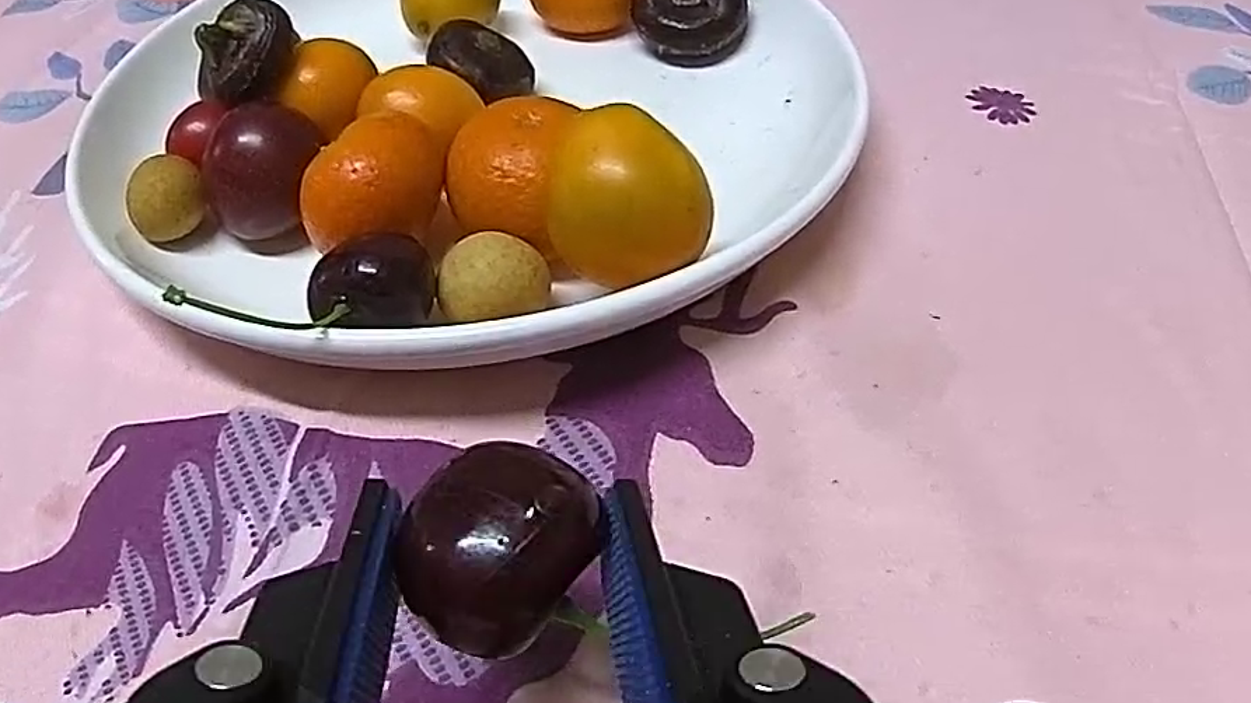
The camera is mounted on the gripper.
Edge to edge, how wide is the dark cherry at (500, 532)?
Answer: approx. 0.024 m
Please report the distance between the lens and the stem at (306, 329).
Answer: approx. 0.179 m
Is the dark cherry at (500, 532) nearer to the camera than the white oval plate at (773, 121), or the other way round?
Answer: the dark cherry
